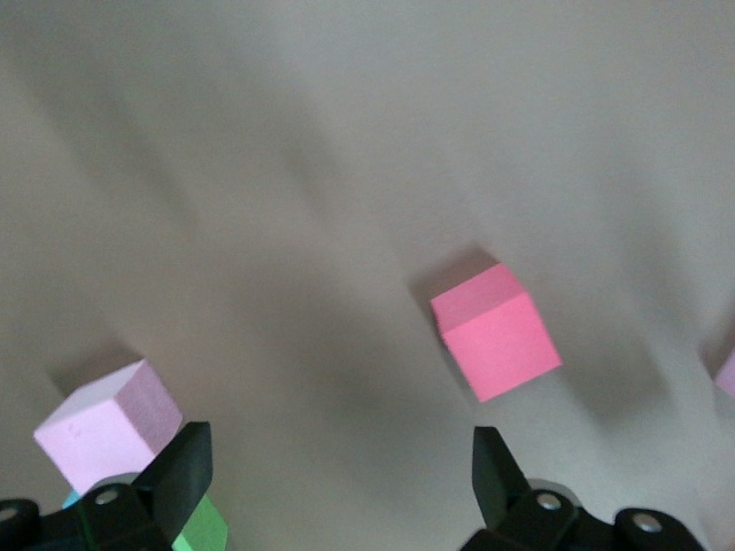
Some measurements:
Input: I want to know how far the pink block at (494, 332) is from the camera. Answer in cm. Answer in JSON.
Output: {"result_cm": 28.1}
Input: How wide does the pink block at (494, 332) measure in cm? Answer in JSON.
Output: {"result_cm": 5.9}
